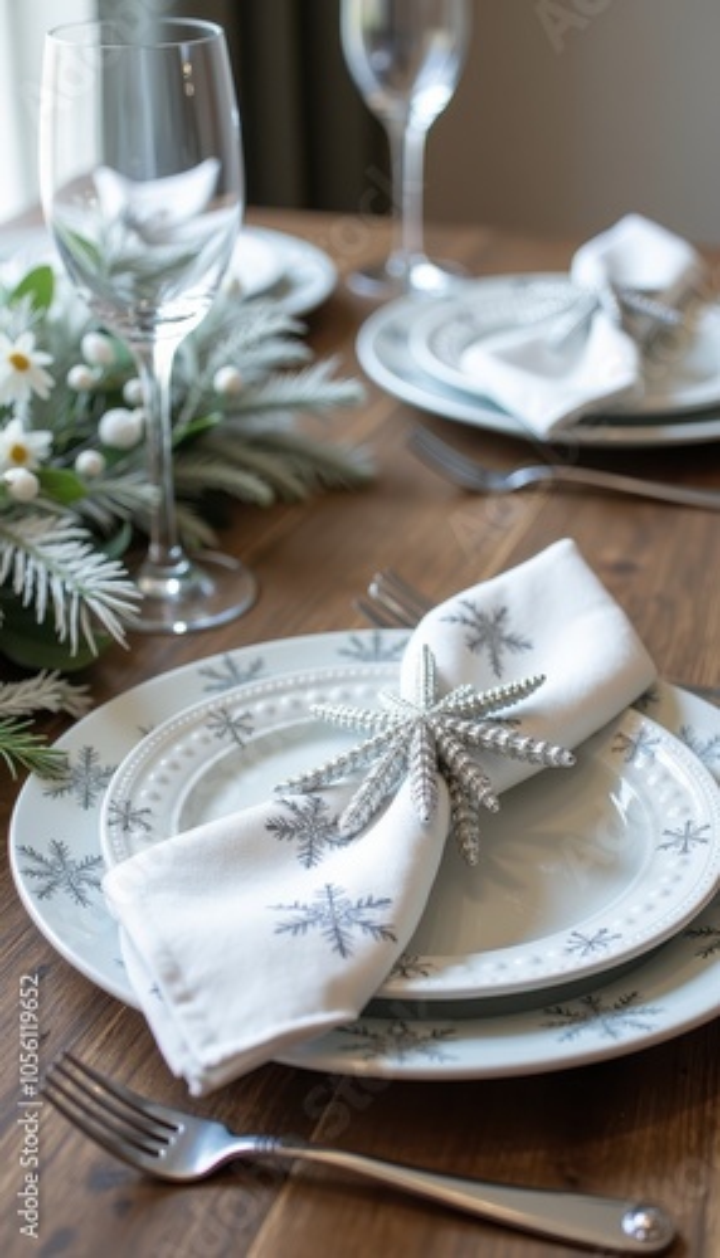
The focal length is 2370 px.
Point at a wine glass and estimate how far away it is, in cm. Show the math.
Location: (147, 240)
Opposite edges: (122, 18), (187, 627)
Span in pixels = √((187 − 122)² + (627 − 18)²) = 612 px
Actual span ≈ 22.8 cm
Depth = focal length × actual span / span in pixels = 2370 × 22.8 / 612 = 88.3 cm
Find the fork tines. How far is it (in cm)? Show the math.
Location: (106, 1110)
Opposite edges: (49, 1070), (162, 1151)
Span in pixels = √((162 − 49)² + (1151 − 1070)²) = 139 px
Actual span ≈ 3.9 cm
Depth = focal length × actual span / span in pixels = 2370 × 3.9 / 139 = 66.5 cm
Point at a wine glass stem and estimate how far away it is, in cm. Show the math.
Location: (159, 454)
Opposite edges: (154, 340), (167, 574)
Span in pixels = √((167 − 154)² + (574 − 340)²) = 234 px
Actual span ≈ 9.2 cm
Depth = focal length × actual span / span in pixels = 2370 × 9.2 / 234 = 93.2 cm
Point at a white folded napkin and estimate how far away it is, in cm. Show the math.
Location: (376, 884)
Opposite edges: (159, 1035), (602, 592)
Span in pixels = √((602 − 159)² + (1035 − 592)²) = 626 px
Actual span ≈ 18.5 cm
Depth = focal length × actual span / span in pixels = 2370 × 18.5 / 626 = 70.0 cm
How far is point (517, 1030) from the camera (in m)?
0.676
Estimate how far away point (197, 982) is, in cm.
66.1
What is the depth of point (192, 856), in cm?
71.2
